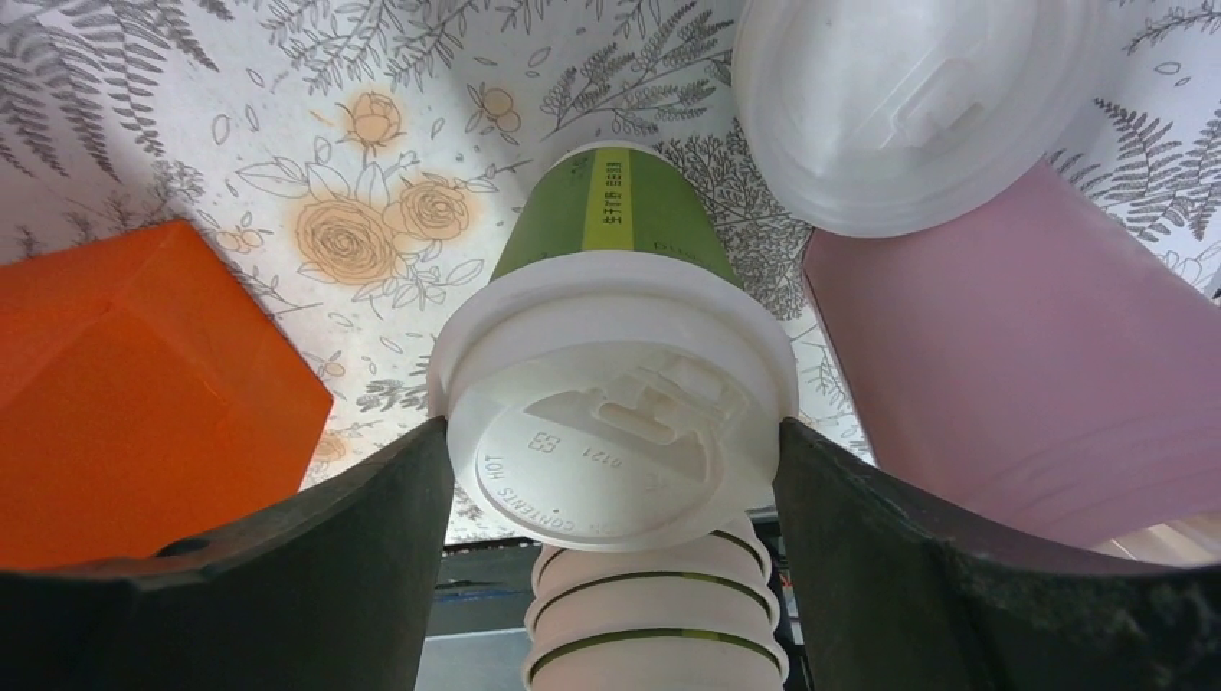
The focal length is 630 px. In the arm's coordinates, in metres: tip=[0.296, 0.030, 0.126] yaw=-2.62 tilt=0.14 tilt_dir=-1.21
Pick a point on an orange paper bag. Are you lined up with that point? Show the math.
Orange paper bag: pixel (167, 402)
Spot straight below the gripper: (613, 429)
Offset right in the image ≈ -0.156 m
Offset up in the image ≈ -0.042 m (measured in the arm's xy plane; from this camera angle, the point appears above the landing spot)
Image right, in the arm's axes = (cos(yaw), sin(yaw)) = (cos(-2.62), sin(-2.62)) = (-0.867, -0.498)
Image up, in the arm's axes = (-sin(yaw), cos(yaw)) = (0.498, -0.867)
Move = offset right × image right + offset up × image up = -0.156 × (-0.867, -0.498) + (-0.042) × (0.498, -0.867) = (0.114, 0.114) m
Target = tip + move = (0.296, 0.030) + (0.114, 0.114) = (0.410, 0.144) m
Distance to move = √(0.114² + 0.114²) = 0.161 m
Lined up (within 0.02 m)? 0.161 ≥ 0.02, so no
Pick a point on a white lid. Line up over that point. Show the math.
White lid: pixel (909, 100)
Spot straight below the gripper: (613, 429)
Offset right in the image ≈ 0.090 m
Offset up in the image ≈ 0.046 m
Image right, in the arm's axes = (cos(yaw), sin(yaw)) = (cos(-2.62), sin(-2.62)) = (-0.867, -0.498)
Image up, in the arm's axes = (-sin(yaw), cos(yaw)) = (0.498, -0.867)
Move = offset right × image right + offset up × image up = 0.090 × (-0.867, -0.498) + 0.046 × (0.498, -0.867) = (-0.055, -0.085) m
Target = tip + move = (0.296, 0.030) + (-0.055, -0.085) = (0.241, -0.055) m
Distance to move = √((-0.055)² + (-0.085)²) = 0.101 m
Lined up already (within 0.02 m)? 0.101 ≥ 0.02, so no
